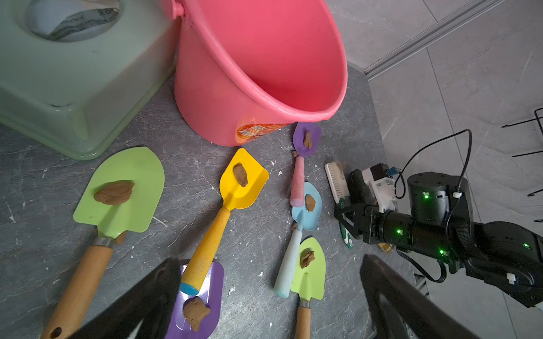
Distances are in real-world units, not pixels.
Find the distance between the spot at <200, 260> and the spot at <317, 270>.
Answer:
9.4 inches
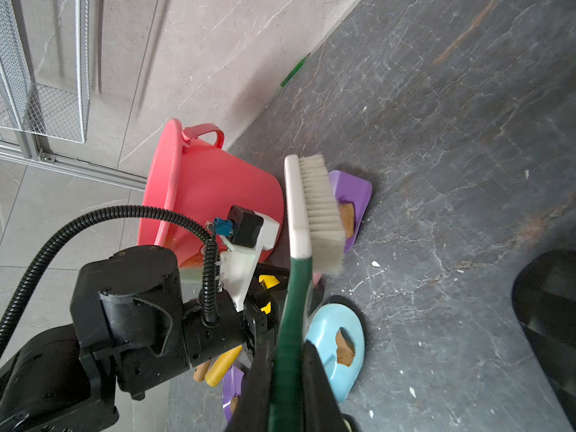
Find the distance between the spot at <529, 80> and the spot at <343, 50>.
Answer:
9.3 inches
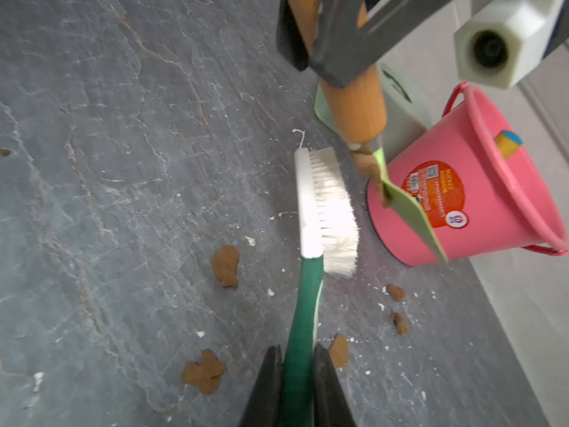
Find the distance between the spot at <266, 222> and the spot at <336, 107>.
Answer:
7.4 inches
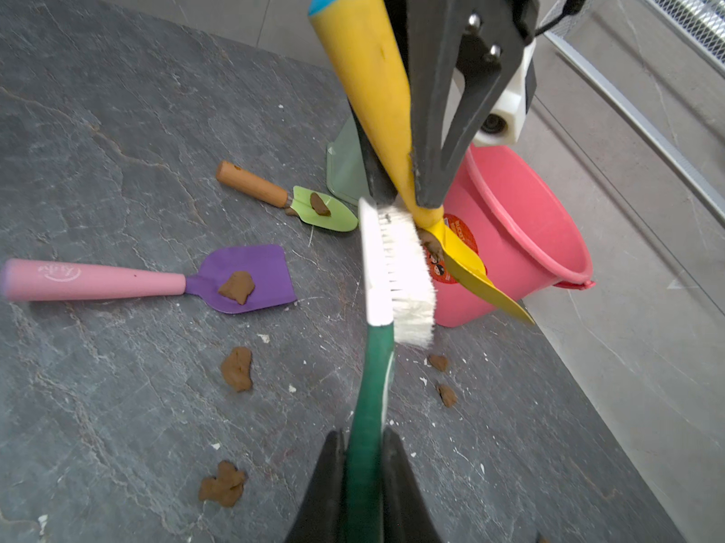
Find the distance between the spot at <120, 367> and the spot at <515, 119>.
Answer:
12.3 inches
